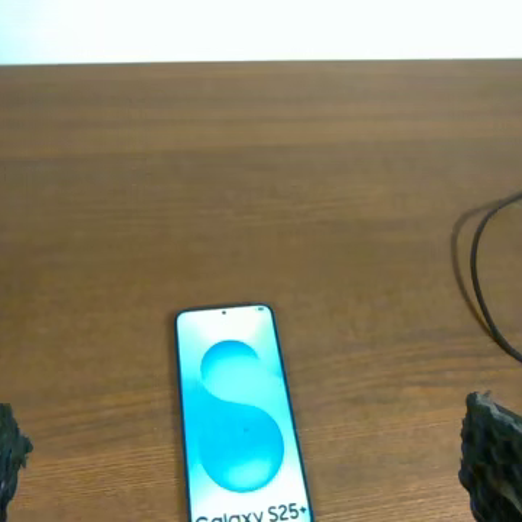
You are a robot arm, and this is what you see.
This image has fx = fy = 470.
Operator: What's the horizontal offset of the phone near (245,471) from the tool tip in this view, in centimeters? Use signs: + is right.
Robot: +0.1
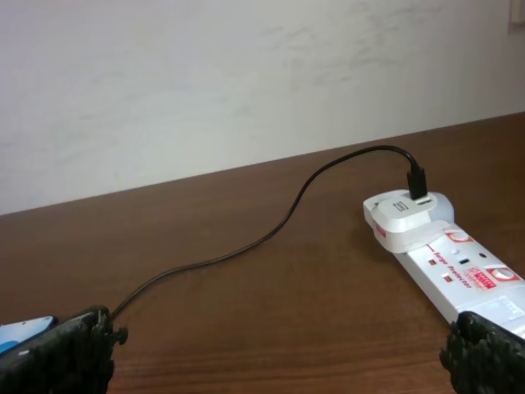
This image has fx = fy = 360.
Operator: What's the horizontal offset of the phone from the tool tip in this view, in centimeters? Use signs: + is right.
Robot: -29.0
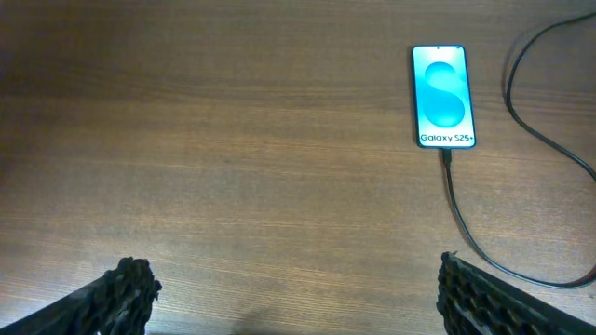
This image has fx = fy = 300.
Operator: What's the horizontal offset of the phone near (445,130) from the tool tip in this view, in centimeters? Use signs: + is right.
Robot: +19.7
